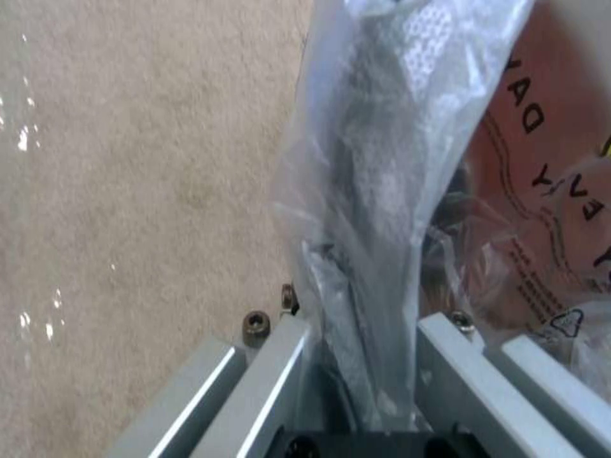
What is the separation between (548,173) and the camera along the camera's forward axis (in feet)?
0.48

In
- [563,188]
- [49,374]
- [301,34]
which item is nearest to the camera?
[563,188]

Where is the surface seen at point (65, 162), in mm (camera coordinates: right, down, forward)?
(-285, -55, 363)

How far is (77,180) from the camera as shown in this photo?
367 mm

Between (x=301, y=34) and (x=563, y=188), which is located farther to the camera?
(x=301, y=34)

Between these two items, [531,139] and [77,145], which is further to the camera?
[77,145]

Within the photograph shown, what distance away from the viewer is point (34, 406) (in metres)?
0.35

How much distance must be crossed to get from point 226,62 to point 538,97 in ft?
1.22

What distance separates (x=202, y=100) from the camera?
16.13 inches

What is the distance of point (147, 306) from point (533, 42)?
41.7 cm

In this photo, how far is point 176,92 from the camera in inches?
15.75

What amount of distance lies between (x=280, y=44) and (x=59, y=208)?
1.053 ft

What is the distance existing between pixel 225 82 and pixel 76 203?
0.21m

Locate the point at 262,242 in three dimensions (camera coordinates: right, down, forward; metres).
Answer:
(-0.061, 0.018, 0.436)

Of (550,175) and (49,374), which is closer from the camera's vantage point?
(550,175)

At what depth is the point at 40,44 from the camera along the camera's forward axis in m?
0.36

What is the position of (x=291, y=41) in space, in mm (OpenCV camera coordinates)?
(-20, -198, 444)

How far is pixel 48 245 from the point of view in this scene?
358mm

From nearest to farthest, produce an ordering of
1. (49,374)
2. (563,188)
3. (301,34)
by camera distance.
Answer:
(563,188) < (49,374) < (301,34)

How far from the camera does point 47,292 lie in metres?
0.36

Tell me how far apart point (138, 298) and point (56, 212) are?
11.9cm

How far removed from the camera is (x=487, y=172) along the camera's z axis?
0.17 metres

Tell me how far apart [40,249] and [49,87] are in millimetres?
142
